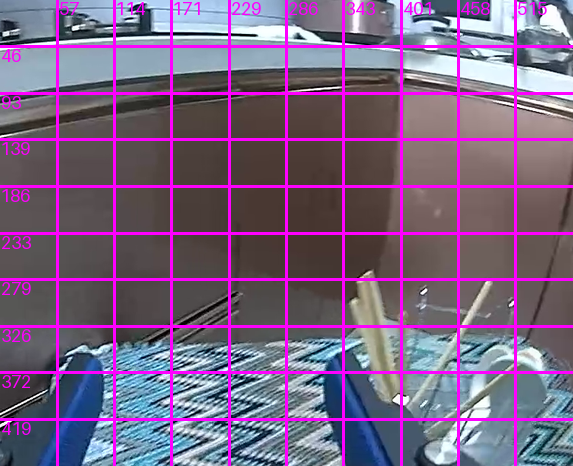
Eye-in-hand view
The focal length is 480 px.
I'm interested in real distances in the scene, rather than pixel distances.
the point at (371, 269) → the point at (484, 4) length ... 95 centimeters
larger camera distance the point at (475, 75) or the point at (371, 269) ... the point at (371, 269)
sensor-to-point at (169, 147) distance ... 54 centimeters
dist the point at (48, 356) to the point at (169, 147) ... 28 centimeters
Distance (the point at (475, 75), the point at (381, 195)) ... 37 centimeters
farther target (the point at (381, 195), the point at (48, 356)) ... the point at (381, 195)
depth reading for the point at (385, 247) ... 125 centimeters
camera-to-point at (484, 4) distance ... 133 centimeters
